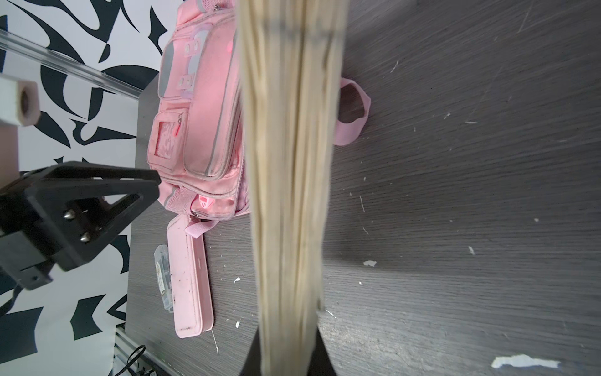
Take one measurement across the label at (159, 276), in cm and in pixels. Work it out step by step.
Actual size ≈ 7.0 cm
Edges: (156, 262), (163, 294)
Apparent size = √((163 - 156)² + (294 - 262)²) = 33 px
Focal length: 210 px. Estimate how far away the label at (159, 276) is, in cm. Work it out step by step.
Depth = focal length · actual size / apparent size = 210 · 7.0 / 33 = 44.5 cm
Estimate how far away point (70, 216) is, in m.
0.163
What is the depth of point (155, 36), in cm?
57.5
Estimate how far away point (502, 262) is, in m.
0.153
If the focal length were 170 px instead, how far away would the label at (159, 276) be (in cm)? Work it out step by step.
Depth = focal length · actual size / apparent size = 170 · 7.0 / 33 = 36.1 cm
